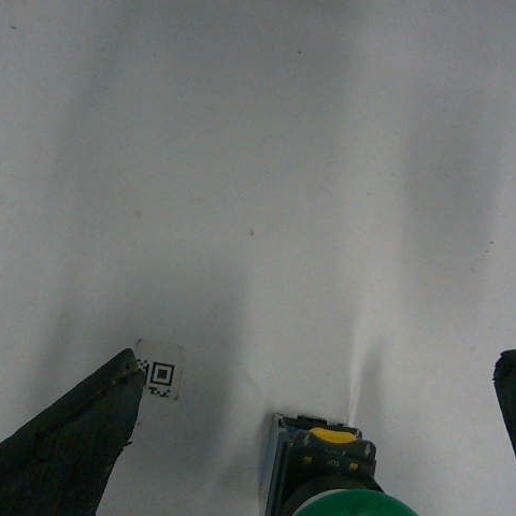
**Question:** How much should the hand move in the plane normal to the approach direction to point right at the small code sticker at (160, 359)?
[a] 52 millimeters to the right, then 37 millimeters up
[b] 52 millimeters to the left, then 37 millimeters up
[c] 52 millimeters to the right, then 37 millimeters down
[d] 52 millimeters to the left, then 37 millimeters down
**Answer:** d

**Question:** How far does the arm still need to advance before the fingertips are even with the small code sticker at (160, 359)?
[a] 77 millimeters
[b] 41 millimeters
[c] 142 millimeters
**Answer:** b

